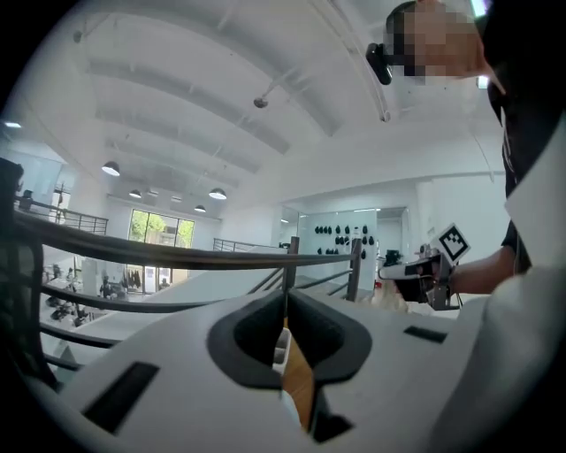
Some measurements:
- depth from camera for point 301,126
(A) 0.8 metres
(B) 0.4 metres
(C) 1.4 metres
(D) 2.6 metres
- D
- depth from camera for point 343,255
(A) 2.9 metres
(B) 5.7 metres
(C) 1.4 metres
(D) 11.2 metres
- C
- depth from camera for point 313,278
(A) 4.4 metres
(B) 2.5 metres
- A
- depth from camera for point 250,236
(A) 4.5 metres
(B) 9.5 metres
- A
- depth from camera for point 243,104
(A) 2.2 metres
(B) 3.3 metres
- A
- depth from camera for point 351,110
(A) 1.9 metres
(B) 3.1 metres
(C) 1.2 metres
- A
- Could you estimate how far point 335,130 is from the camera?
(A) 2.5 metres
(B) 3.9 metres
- A
